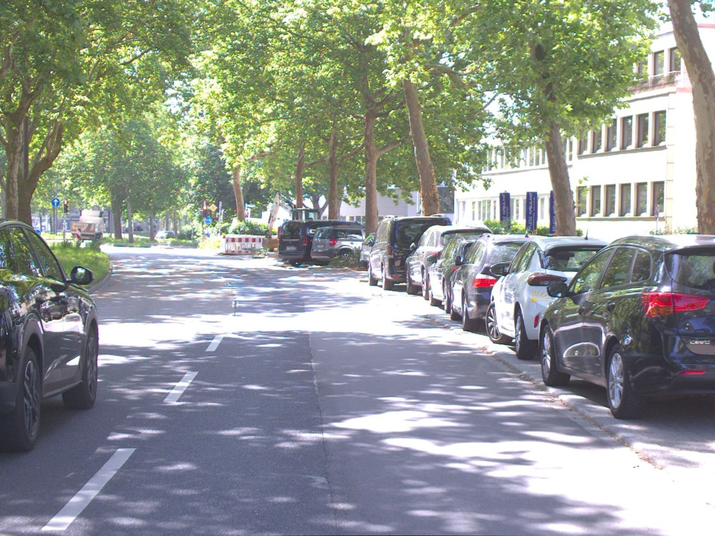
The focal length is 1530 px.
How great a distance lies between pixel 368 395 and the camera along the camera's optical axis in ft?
46.3

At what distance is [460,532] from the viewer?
24.7 feet

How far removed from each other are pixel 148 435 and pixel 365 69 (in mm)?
45713

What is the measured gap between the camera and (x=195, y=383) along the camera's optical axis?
15143mm

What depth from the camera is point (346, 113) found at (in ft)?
210

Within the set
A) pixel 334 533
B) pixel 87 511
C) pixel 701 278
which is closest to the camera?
pixel 334 533

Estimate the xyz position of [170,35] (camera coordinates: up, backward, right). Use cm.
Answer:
(858, -5704, -693)

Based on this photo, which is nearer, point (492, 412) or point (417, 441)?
point (417, 441)

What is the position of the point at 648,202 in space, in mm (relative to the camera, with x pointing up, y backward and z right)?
(2744, -63909, 12176)

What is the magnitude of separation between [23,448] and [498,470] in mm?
3139

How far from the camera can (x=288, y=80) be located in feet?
193

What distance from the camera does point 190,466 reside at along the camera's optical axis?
982cm

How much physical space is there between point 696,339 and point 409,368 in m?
5.71

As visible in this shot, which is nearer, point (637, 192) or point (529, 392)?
point (529, 392)

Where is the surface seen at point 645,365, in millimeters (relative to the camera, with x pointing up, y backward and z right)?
(-736, -11594, 2190)

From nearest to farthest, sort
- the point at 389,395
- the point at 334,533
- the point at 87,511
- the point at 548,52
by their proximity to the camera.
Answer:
1. the point at 334,533
2. the point at 87,511
3. the point at 389,395
4. the point at 548,52

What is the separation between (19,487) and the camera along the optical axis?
350 inches

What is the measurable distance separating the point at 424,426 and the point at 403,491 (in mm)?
3119

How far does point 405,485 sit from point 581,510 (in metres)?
1.32

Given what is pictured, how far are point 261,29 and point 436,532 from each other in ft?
174

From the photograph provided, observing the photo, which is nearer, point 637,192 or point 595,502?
point 595,502

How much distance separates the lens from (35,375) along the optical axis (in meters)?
10.5

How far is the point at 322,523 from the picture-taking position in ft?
25.6
